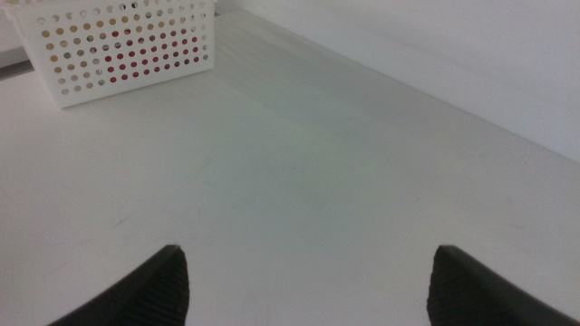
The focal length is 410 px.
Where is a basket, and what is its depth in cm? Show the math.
Position in the image: (110, 46)
Endpoints: (27, 53), (214, 53)
Apparent size = 214 - 27 = 187 px
Actual size ~ 25.6 cm
Distance = focal length * actual size / apparent size = 410 * 25.6 / 187 = 56.1 cm
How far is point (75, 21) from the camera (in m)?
0.501
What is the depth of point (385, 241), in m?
0.414
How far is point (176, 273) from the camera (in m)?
0.106
